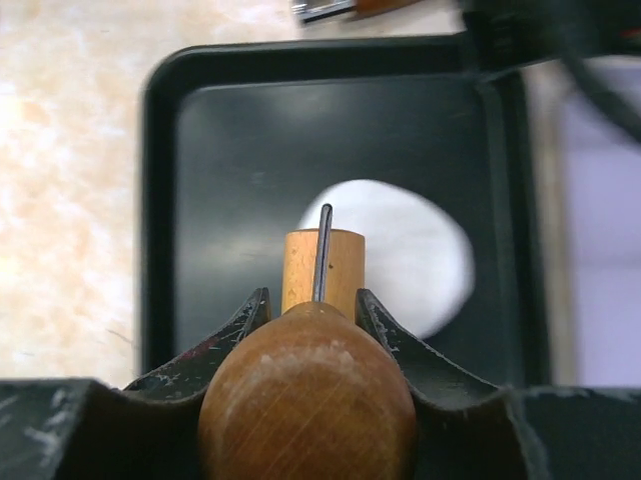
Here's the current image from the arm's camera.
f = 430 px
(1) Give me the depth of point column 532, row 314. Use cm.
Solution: 26.5 cm
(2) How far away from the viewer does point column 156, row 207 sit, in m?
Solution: 0.275 m
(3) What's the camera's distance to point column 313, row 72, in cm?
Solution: 29.2 cm
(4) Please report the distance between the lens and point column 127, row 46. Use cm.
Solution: 30.1 cm
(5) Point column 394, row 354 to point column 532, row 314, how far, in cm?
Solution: 21.3 cm
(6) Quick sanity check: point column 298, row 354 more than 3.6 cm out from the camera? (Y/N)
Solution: Y
